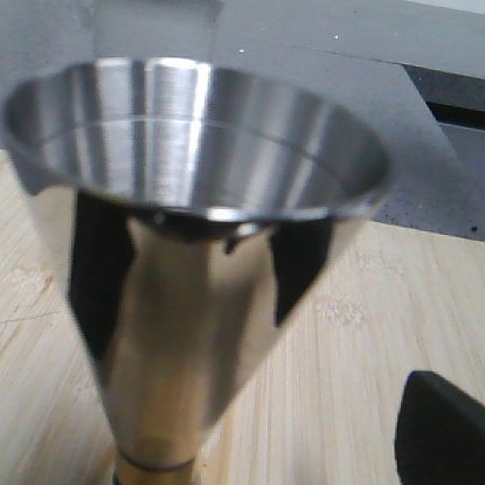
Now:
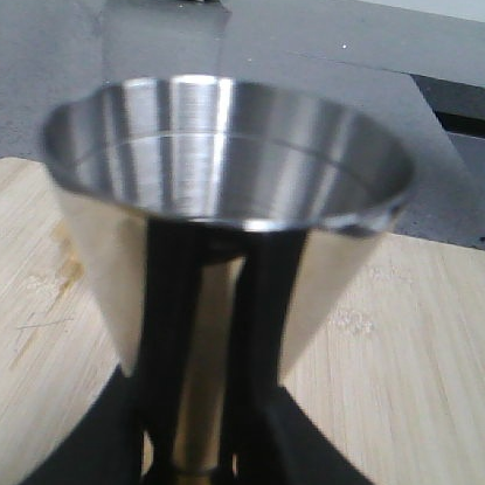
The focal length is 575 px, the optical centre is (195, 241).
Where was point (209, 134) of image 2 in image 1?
[186, 121]
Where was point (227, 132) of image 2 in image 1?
[203, 120]
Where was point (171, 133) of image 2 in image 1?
[146, 118]
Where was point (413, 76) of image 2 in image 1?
[405, 67]
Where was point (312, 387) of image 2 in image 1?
[301, 378]
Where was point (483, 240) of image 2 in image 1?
[474, 230]
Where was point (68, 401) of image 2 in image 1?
[53, 395]
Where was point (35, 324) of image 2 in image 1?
[20, 317]
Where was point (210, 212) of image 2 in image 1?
[185, 201]
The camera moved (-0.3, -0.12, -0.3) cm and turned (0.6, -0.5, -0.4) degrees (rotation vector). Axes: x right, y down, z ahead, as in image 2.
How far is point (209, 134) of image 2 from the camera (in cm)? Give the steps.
Match in image 1: (186, 121)
Lens distortion: small
With the camera's turn undone = (186, 121) rotated by (-0.6, 0.5, 0.4) degrees = (192, 127)
Shift in x = 192 - 209 = -17 px
Pixels from centre = 192 - 195 = -3 px
Depth = (focal length · move right - pixels from centre · move ahead) / shift = (575 · (-0.3) - (-3) · (-0.3)) / (-17) = (-172.5 - 0.9) / (-17) = -173.4 / (-17) = 10.2 cm
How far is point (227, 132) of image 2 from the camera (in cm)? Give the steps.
Match in image 1: (203, 120)
Lens distortion: small
With the camera's turn undone = (203, 120) rotated by (-0.6, 0.5, 0.4) degrees = (209, 126)
Shift in x = 209 - 227 = -18 px
Pixels from centre = 209 - 195 = 14 px
Depth = (focal length · move right - pixels from centre · move ahead) / shift = (575 · (-0.3) - 14 · (-0.3)) / (-18) = (-172.5 - (-4.2)) / (-18) = -168.3 / (-18) = 9.4 cm
